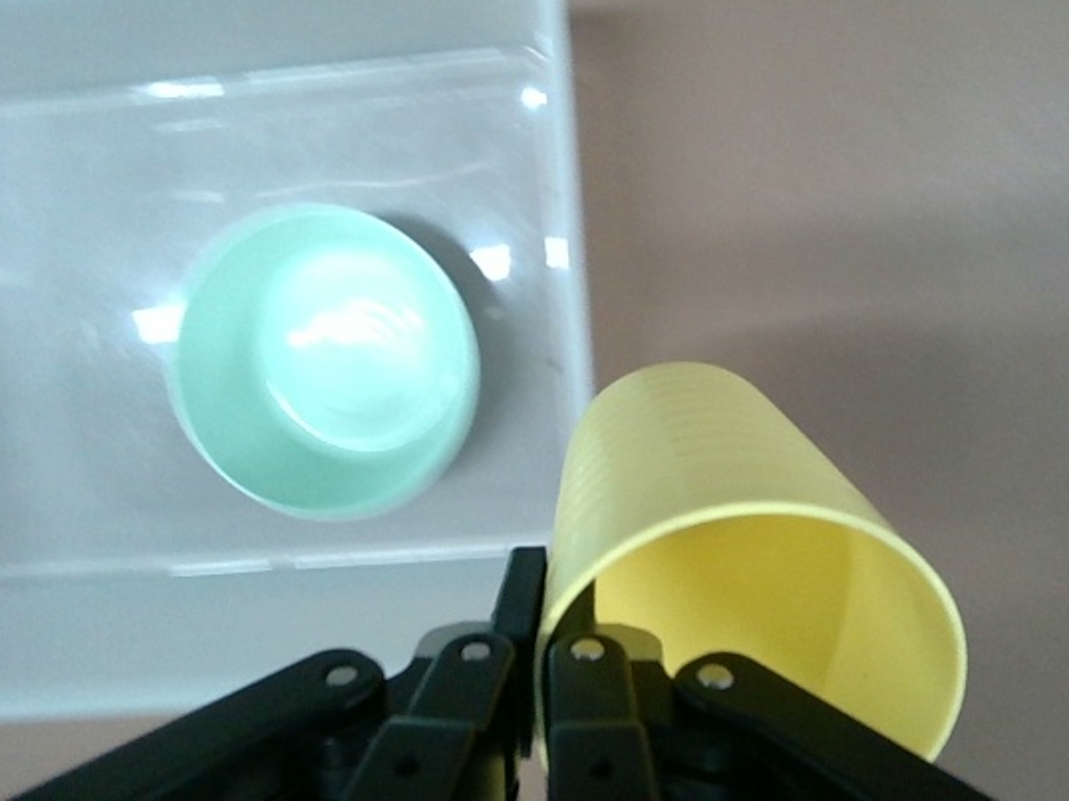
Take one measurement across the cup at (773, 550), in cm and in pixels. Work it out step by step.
Physical size ≈ 7.1 cm
Endpoints: (561, 494), (951, 597)
Apparent size = √((951 - 561)² + (597 - 494)²) = 403 px
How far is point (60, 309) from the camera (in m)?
0.343
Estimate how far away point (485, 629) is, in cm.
12.6
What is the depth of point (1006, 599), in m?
0.340
